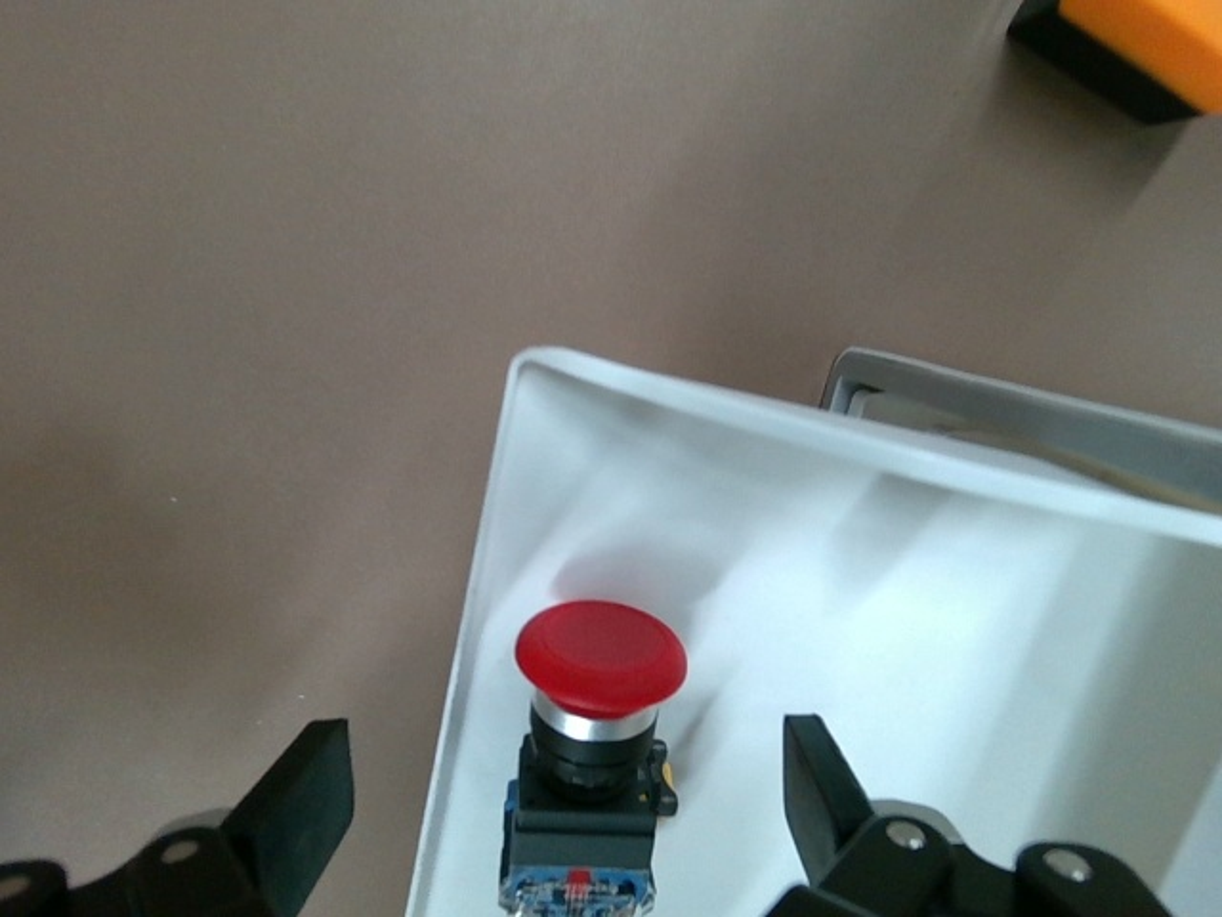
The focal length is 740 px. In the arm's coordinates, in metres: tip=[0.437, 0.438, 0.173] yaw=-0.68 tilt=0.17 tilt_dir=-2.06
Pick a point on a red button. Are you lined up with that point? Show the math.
Red button: at (602, 656)
Spot straight below the gripper: (567, 729)
Error right in the picture ≈ 0.009 m
Error up in the picture ≈ 0.015 m
Picture right, in the arm's axes = (cos(yaw), sin(yaw)) = (cos(-0.68), sin(-0.68)) = (0.778, -0.629)
Picture up, in the arm's axes = (-sin(yaw), cos(yaw)) = (0.629, 0.778)
Move = error right * picture right + error up * picture up = 0.009 * (0.778, -0.629) + 0.015 * (0.629, 0.778) = (0.016, 0.006) m
New position = tip + move = (0.437, 0.438) + (0.016, 0.006) = (0.453, 0.444) m
Length of the move = sqrt(0.016^2 + 0.006^2) = 0.017 m
Lined up (within 0.02 m)? 0.017 < 0.02, so yes
